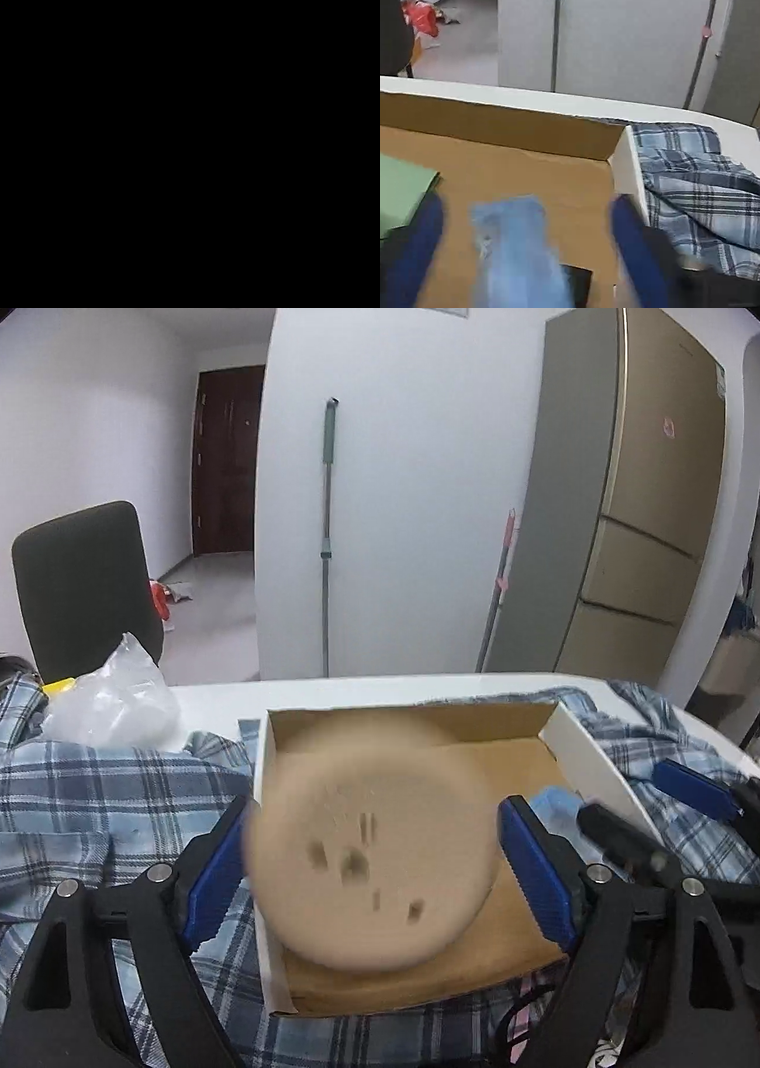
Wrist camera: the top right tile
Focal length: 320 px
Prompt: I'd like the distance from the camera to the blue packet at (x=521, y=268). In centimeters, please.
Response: 13.6

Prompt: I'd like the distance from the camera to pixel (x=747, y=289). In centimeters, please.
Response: 7.4

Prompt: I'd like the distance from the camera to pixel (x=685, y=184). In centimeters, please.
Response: 24.1

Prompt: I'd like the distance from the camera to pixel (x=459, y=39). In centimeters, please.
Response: 231.6

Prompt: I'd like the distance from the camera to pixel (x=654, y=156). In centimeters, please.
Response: 28.9

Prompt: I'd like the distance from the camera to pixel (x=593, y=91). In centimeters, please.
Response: 139.5

